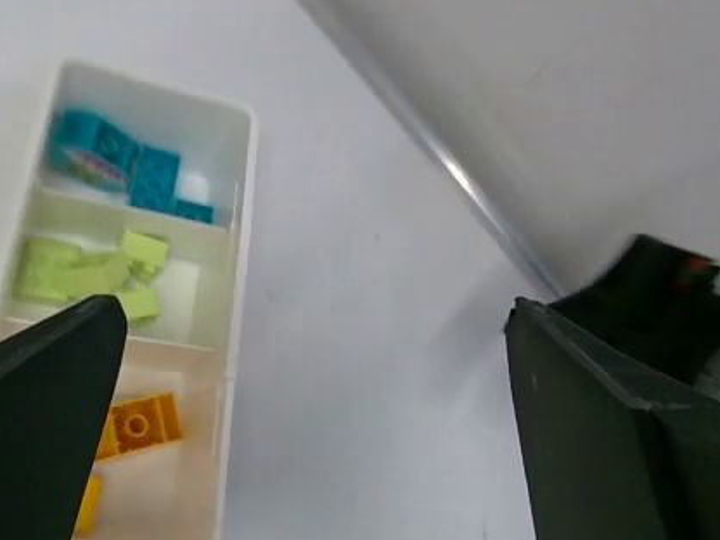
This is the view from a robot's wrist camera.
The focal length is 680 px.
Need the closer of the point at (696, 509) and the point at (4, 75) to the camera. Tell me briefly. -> The point at (696, 509).
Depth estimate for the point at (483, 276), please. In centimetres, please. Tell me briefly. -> Somewhere near 66.4 cm.
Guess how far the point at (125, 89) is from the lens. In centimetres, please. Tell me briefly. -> Roughly 46.4 cm.
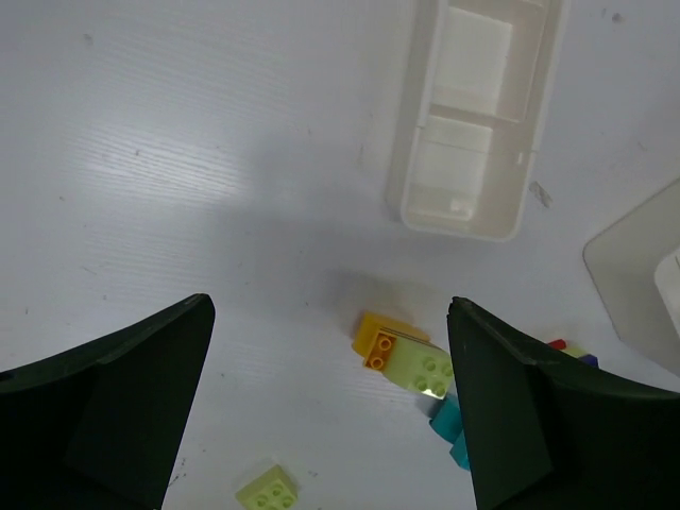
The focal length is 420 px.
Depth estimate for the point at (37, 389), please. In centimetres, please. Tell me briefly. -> Somewhere near 6.7 cm.
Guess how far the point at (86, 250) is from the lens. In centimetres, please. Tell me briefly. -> Roughly 32.0 cm.
